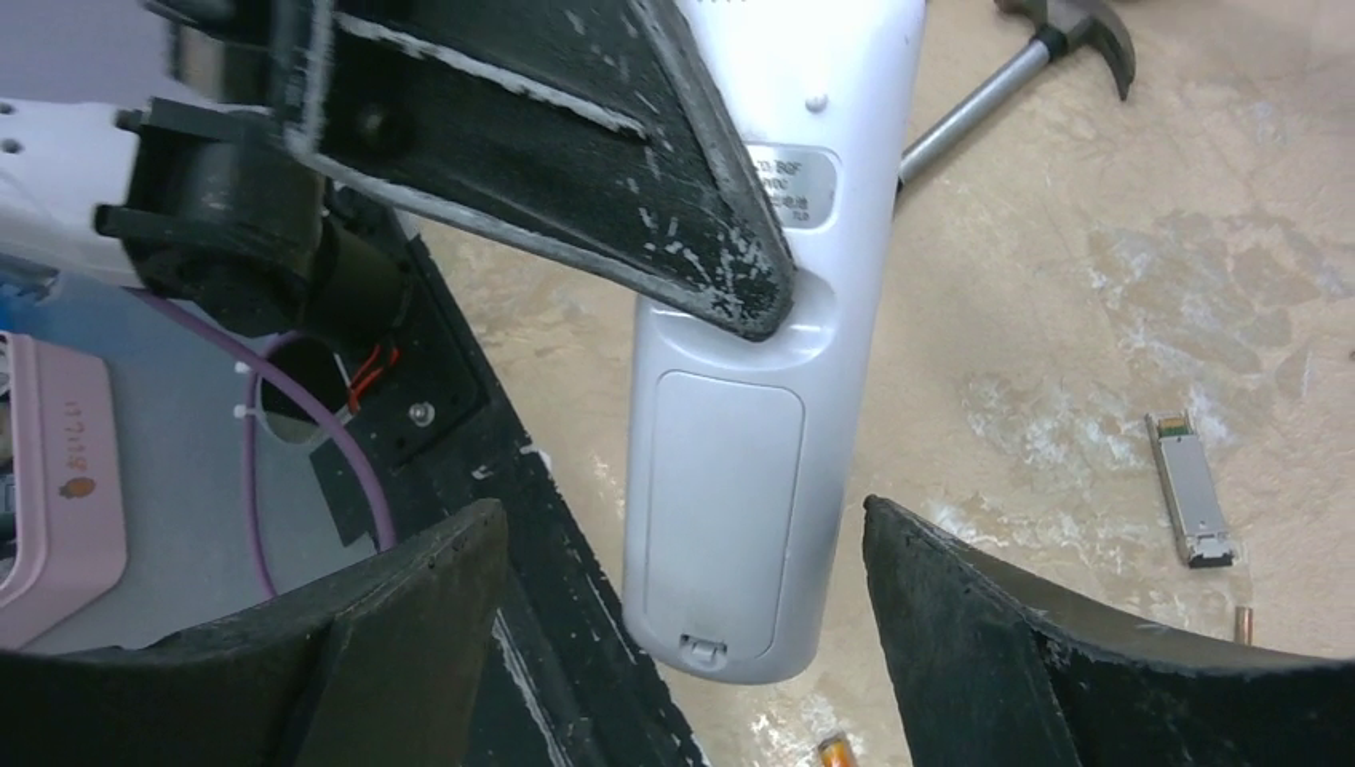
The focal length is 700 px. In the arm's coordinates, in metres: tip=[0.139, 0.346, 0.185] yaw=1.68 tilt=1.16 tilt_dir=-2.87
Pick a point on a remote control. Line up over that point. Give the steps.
Remote control: pixel (833, 96)
Where the gripper would land: (681, 515)
Gap right in the picture ~ 0.044 m
Gap up in the picture ~ 0.053 m
Picture right, in the arm's axes = (cos(yaw), sin(yaw)) = (cos(1.68), sin(1.68)) = (-0.109, 0.994)
Picture up, in the arm's axes = (-sin(yaw), cos(yaw)) = (-0.994, -0.109)
Move = gap right * picture right + gap up * picture up = 0.044 * (-0.109, 0.994) + 0.053 * (-0.994, -0.109) = (-0.057, 0.038) m
Target = tip + move = (0.139, 0.346) + (-0.057, 0.038) = (0.082, 0.384) m
Length of the move = sqrt((-0.057)**2 + 0.038**2) = 0.069 m
Already lined up (within 0.02 m)? 0.069 >= 0.02, so no
